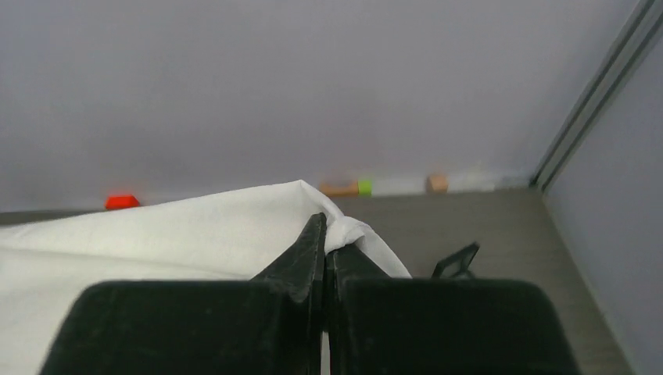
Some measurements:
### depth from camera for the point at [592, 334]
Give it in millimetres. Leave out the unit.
475

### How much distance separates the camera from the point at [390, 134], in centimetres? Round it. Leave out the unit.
58

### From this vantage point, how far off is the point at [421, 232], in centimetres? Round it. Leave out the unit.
60

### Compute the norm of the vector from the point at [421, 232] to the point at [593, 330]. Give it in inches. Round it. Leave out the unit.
11

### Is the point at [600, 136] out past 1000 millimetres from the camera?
no

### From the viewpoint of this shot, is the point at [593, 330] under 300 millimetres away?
no

